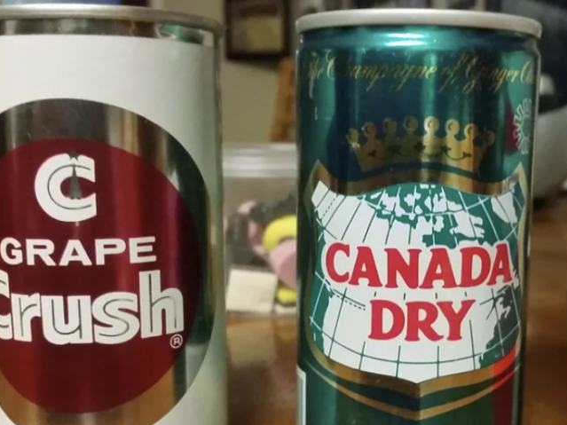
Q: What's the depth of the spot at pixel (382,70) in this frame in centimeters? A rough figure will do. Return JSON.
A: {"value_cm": 29}
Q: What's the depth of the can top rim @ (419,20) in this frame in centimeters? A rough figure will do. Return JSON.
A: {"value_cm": 28}
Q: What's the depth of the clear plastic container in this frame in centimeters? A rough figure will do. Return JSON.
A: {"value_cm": 53}
